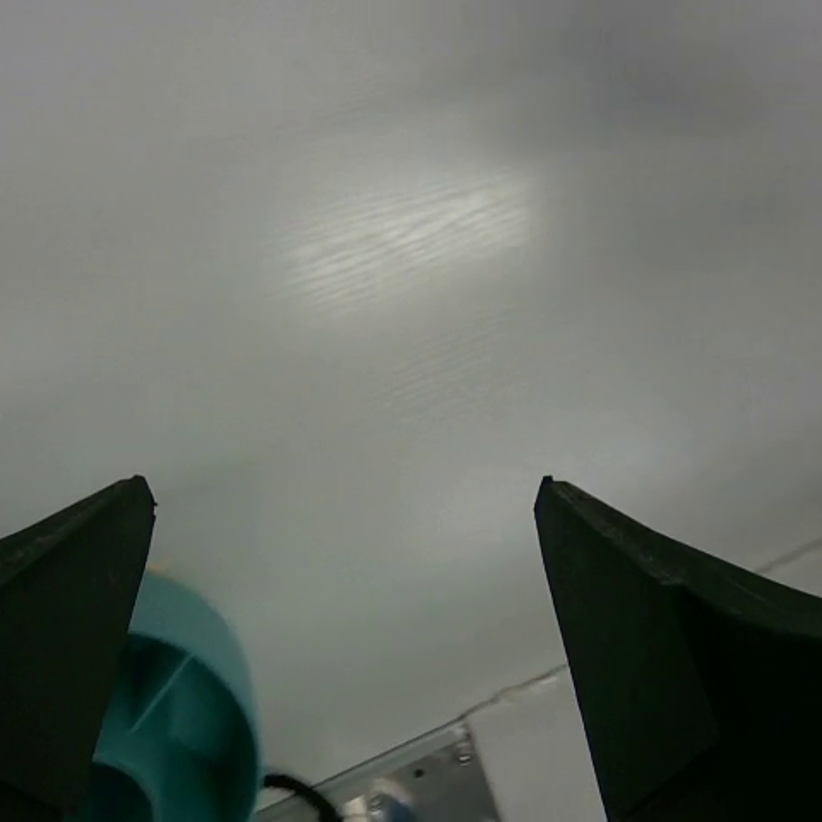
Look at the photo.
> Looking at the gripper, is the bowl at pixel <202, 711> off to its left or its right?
Left.
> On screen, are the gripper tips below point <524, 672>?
No.
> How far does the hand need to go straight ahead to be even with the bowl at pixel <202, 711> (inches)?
1.1 in.
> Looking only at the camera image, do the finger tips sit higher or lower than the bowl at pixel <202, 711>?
Higher.
